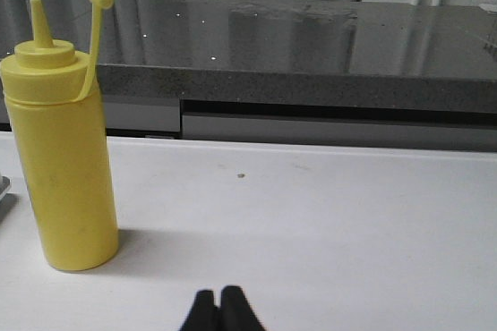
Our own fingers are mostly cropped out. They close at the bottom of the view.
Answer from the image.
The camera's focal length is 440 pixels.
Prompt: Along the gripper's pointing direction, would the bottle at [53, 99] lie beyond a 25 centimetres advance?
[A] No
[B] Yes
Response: [A] No

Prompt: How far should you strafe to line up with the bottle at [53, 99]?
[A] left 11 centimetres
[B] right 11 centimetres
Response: [A] left 11 centimetres

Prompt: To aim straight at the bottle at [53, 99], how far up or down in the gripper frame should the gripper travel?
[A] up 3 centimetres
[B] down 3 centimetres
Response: [A] up 3 centimetres

